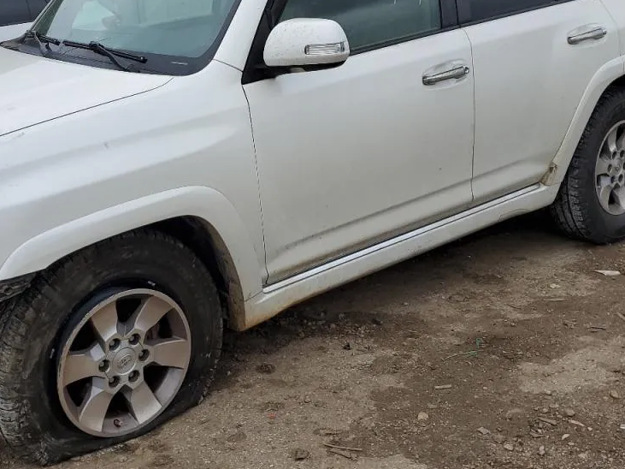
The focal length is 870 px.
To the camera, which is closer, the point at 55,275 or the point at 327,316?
the point at 55,275

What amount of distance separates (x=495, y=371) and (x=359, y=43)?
4.84ft

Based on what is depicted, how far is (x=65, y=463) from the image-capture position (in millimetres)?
3075

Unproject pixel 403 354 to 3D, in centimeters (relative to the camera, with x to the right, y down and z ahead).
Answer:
(39, 52, 388)

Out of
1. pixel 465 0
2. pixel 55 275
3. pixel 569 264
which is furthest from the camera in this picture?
pixel 569 264

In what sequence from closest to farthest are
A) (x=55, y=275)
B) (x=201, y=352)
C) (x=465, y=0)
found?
(x=55, y=275)
(x=201, y=352)
(x=465, y=0)

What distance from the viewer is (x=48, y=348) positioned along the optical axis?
2851 millimetres

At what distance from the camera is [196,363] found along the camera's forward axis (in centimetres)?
333

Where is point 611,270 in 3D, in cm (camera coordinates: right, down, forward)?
(158, 18, 482)

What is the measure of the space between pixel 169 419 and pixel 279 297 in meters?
0.63

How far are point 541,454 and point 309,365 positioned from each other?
1.05 meters

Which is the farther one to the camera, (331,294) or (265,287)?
(331,294)

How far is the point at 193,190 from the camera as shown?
306 cm

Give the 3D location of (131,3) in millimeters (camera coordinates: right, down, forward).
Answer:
(-794, -1010, 3716)

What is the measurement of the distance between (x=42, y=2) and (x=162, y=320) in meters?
5.89

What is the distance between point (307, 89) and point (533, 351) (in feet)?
5.01

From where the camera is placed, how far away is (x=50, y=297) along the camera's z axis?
281 cm

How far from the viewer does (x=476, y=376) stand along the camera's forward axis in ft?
12.1

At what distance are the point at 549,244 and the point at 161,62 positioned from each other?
2835 millimetres

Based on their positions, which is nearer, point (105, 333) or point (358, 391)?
point (105, 333)

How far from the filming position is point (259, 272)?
11.1ft

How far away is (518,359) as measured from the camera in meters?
3.84

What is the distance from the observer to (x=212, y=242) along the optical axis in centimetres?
325
